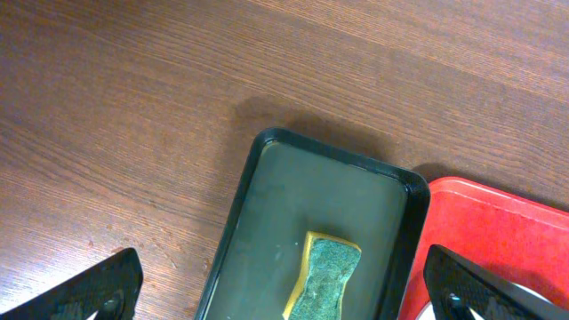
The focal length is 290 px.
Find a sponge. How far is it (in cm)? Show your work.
Location: (331, 254)
Endpoints: (300, 275), (344, 288)
Apparent size = sqrt((344 - 300)**2 + (288 - 275)**2) = 46 px
Real size ~ 4.7 cm
Distance from the camera = focal length * real size / apparent size = 290 * 4.7 / 46 = 29.6 cm
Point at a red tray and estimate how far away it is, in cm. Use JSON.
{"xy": [500, 229], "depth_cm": 33.0}
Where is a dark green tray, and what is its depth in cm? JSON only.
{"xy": [315, 188], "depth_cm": 32.5}
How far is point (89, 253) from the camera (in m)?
0.309
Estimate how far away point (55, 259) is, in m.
0.307
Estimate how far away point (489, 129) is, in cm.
34.8
